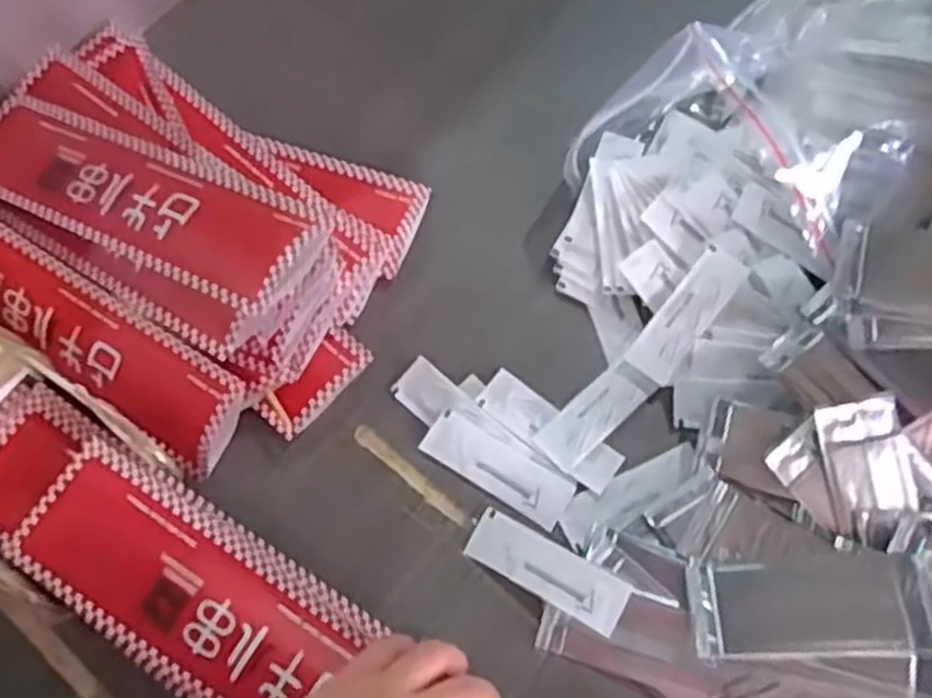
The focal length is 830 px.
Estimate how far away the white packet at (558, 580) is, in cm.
47.2
